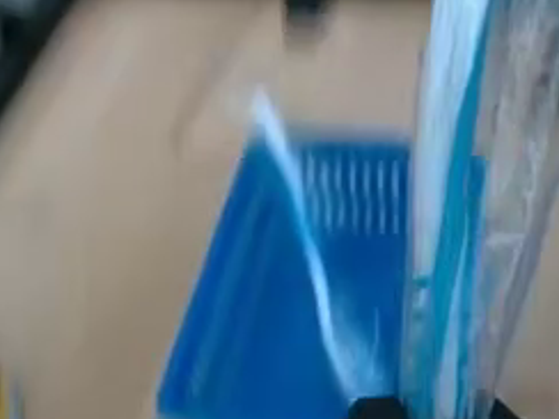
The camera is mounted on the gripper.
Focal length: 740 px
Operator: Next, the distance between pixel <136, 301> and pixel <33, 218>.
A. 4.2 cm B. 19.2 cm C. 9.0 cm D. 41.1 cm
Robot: C. 9.0 cm
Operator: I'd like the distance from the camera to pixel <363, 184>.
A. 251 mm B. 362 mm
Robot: B. 362 mm
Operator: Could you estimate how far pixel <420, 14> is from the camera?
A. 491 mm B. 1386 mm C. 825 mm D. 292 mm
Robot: A. 491 mm
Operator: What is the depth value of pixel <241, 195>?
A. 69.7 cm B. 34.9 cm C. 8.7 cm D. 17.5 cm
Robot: B. 34.9 cm
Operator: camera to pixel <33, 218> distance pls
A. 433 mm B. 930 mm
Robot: A. 433 mm
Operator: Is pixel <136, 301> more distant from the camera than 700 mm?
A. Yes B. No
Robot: B. No
